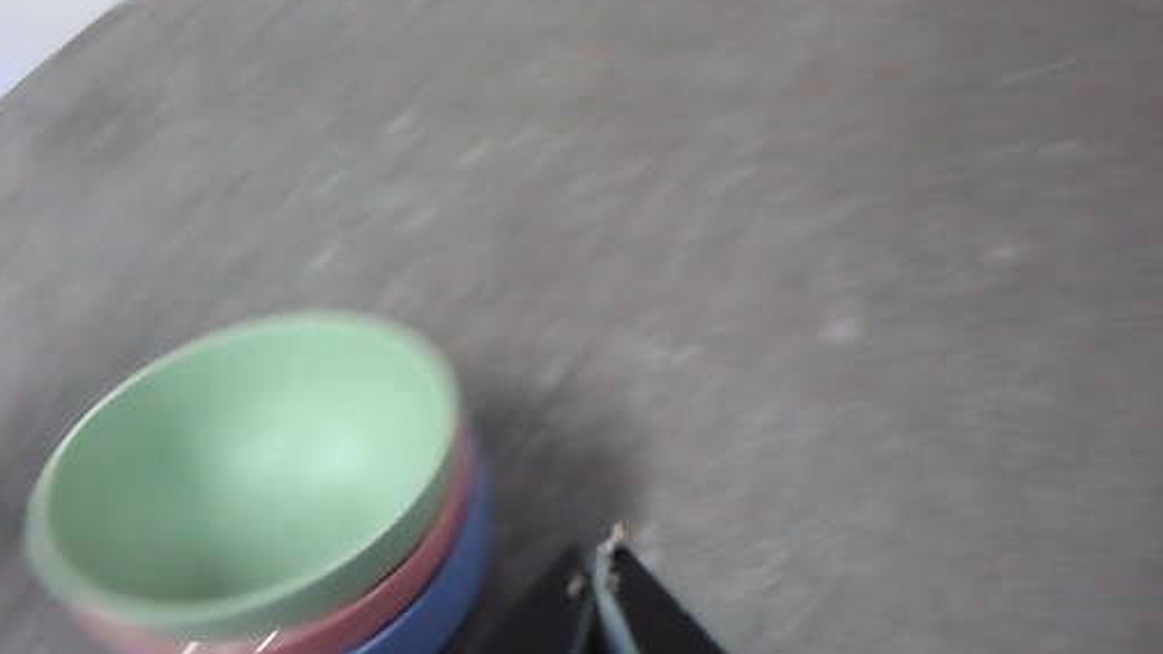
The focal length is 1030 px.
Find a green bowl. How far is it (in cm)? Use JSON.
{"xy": [263, 470], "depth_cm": 45.9}
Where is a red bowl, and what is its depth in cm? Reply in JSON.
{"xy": [298, 648], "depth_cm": 34.0}
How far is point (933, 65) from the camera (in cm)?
62.0
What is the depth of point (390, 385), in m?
0.419
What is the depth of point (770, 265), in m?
0.536
